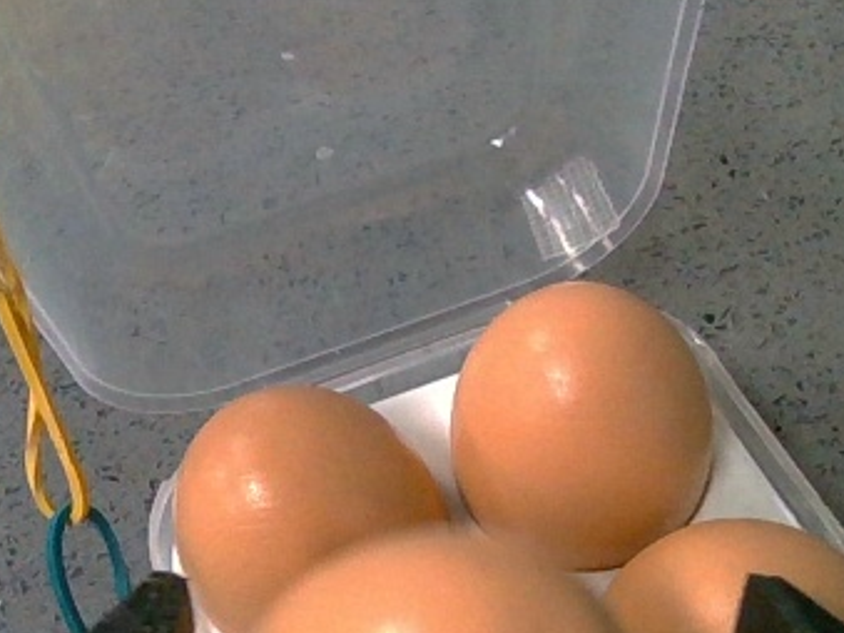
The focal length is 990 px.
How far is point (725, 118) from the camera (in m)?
0.264
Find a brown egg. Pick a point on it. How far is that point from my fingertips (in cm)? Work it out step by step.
Where the fingertips would meet: pixel (445, 603), depth ≈ 10.0 cm
Brown egg: pixel (583, 424), depth ≈ 14.4 cm
Forward = object depth − fingertip depth = 14.4 − 10.0 = 4.4 cm
Right of the fingertips ≈ 2.3 cm
Down from the fingertips ≈ -1.6 cm
Straight-line distance = √(forward² + right² + down²) = √(4.4² + 2.3² + (-1.6)²) = 5.2 cm
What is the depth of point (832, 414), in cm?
20.3
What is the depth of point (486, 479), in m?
0.153
